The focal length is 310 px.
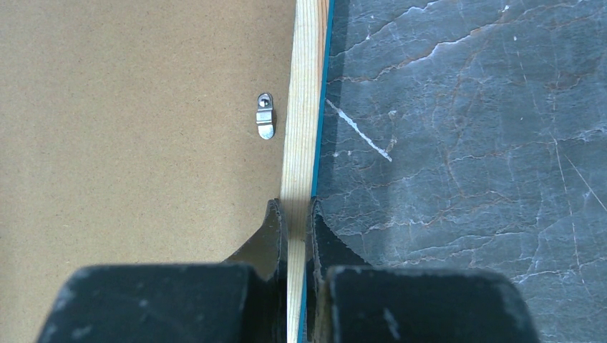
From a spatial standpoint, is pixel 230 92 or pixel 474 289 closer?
pixel 474 289

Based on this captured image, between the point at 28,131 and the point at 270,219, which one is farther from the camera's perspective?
the point at 28,131

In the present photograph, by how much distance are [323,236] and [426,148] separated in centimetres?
8.4

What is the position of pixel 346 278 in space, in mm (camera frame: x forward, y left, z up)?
(33, -5, -11)

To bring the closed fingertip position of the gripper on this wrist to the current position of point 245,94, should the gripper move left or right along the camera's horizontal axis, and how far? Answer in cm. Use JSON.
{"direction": "left", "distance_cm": 2.7}

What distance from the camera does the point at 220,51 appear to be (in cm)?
15.9

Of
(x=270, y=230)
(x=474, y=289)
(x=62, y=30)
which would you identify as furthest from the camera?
(x=62, y=30)

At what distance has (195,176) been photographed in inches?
6.50

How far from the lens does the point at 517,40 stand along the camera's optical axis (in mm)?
142

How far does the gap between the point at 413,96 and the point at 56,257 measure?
21.8 centimetres

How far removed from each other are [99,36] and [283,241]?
15.9 cm

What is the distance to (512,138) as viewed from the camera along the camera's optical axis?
0.477ft

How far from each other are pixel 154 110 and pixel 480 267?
186 millimetres

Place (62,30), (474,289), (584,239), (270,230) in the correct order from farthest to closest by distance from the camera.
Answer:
(62,30) > (584,239) > (270,230) > (474,289)

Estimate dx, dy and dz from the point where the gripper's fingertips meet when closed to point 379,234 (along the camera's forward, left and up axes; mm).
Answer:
(9, -41, -15)

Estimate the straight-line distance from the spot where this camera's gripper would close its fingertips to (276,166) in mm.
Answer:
25

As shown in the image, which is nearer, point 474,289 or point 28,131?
point 474,289

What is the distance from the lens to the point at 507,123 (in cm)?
14.5

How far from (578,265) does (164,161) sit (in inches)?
8.32

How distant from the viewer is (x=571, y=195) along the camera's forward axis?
5.63 inches

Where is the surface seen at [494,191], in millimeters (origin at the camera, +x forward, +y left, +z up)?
(148, -93, -9)

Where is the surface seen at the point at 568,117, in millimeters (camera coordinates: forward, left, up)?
(141, -123, 25)

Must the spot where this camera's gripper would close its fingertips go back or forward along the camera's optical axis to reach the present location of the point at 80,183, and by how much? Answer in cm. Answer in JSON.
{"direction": "forward", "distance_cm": 2.4}

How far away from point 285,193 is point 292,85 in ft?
0.161

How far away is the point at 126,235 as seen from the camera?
0.173 m

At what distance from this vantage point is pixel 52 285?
18.2cm

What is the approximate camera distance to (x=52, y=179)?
6.92 inches
